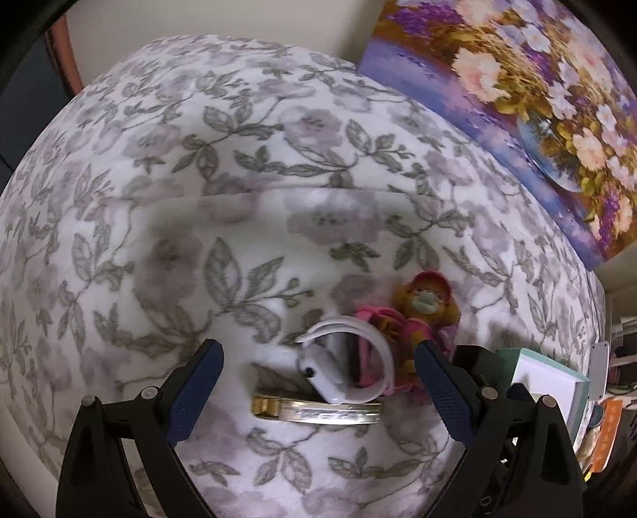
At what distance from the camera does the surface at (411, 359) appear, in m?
Roughly 0.135 metres

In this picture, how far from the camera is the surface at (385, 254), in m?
Roughly 0.187 metres

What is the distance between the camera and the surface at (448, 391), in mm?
Roughly 77 millimetres

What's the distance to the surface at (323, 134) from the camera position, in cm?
Roughly 21.2 centimetres

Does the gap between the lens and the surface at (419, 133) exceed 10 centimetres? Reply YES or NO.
YES

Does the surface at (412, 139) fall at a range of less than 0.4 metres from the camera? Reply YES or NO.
YES

